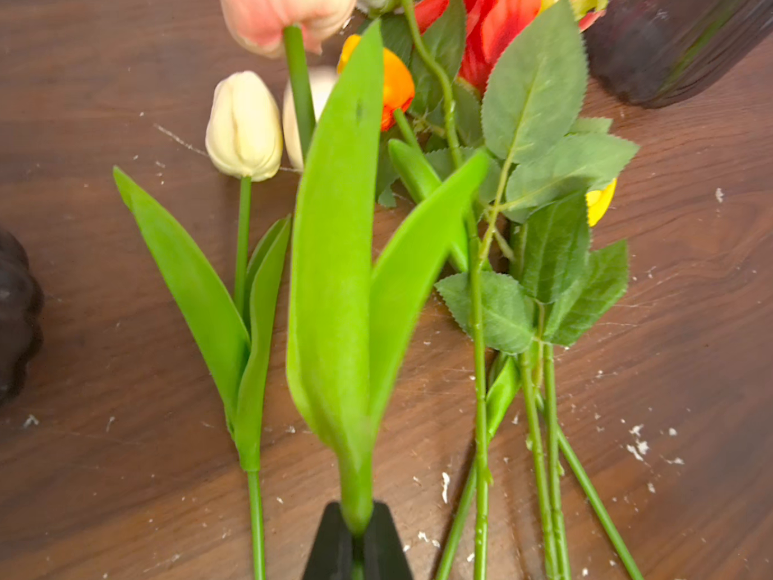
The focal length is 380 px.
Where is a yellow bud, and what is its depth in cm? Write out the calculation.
Pixel: (245, 120)
Endpoints: (209, 119), (280, 130)
Apparent span = sqrt((280 - 209)**2 + (130 - 119)**2) = 72 px
Actual span ~ 3.2 cm
Distance from the camera = focal length * actual span / apparent span = 380 * 3.2 / 72 = 16.9 cm
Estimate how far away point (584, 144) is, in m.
0.17
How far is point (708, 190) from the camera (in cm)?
27.6
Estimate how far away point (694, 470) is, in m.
0.22
